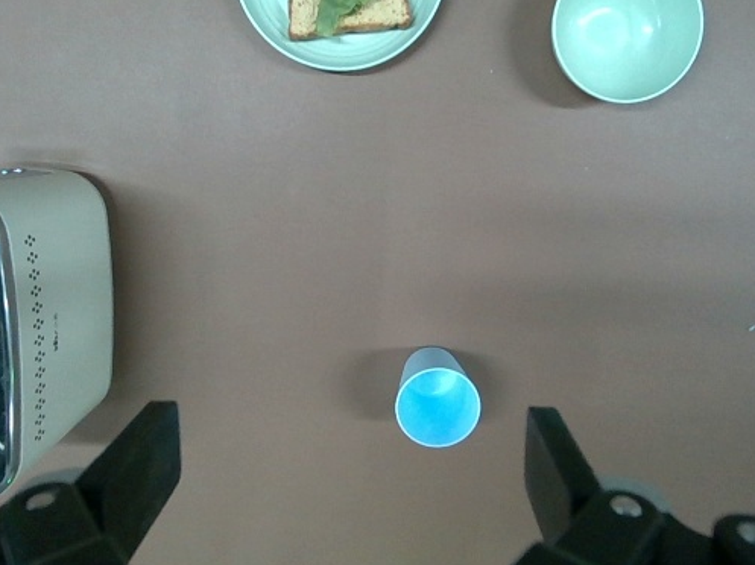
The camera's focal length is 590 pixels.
> If the gripper must move toward the cup, should it shift left or right in the camera image?
right
> Laying a cloth over one half of the frame, right or left, which half leaves the toaster uncovered?
right
> Scanning the image left to right, which of the toaster or the cup would the arm reach last?
the cup
